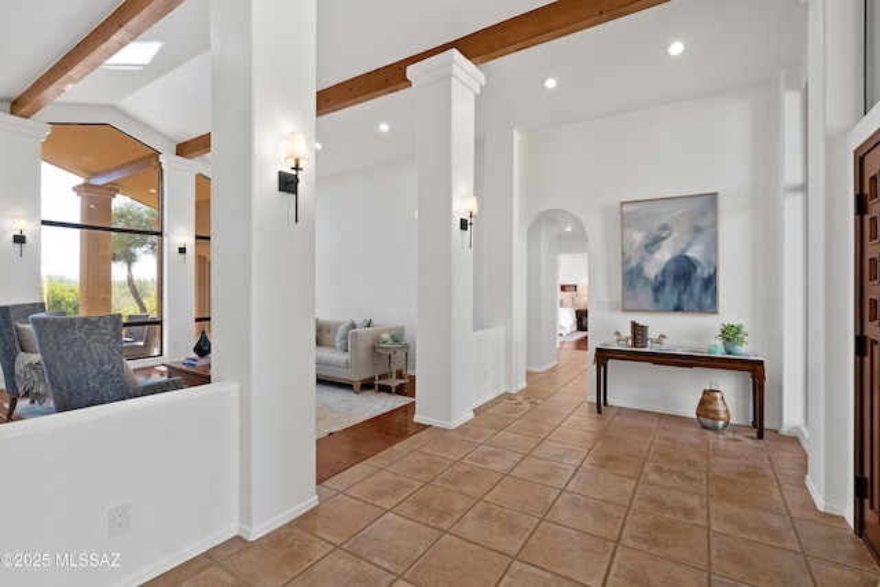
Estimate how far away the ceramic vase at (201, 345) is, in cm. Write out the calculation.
Opposite edges: (202, 330), (202, 358)
True span ≈ 31.4 cm
Span in pixels = 358 - 330 = 28 px
Focal length ≈ 430 px
Distance = focal length × true span / span in pixels = 430 × 31.4 / 28 = 482.2 cm
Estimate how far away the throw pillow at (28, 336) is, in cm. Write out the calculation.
Opposite edges: (22, 323), (30, 353)
True span ≈ 23.5 cm
Span in pixels = √((30 - 22)² + (353 - 323)²) = 31 px
Distance = focal length × true span / span in pixels = 430 × 23.5 / 31 = 326.0 cm
